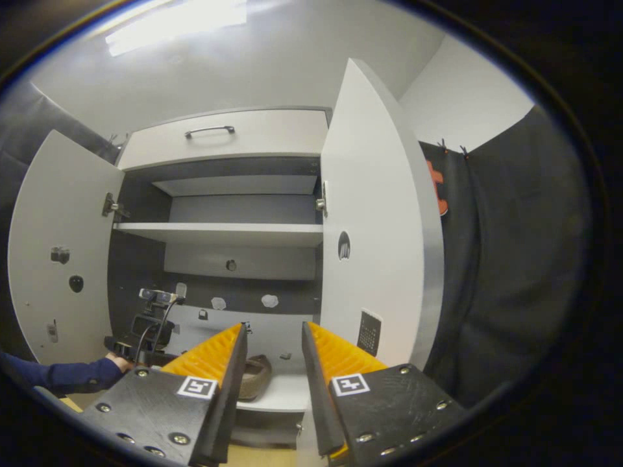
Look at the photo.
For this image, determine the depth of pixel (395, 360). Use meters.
0.095 m.
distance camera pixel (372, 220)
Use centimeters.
16.1 cm.
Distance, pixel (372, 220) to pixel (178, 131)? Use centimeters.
48.0 cm.
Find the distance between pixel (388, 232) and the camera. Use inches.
5.3 in.
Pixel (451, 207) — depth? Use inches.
28.8 in.
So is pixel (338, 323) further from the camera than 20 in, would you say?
Nope.
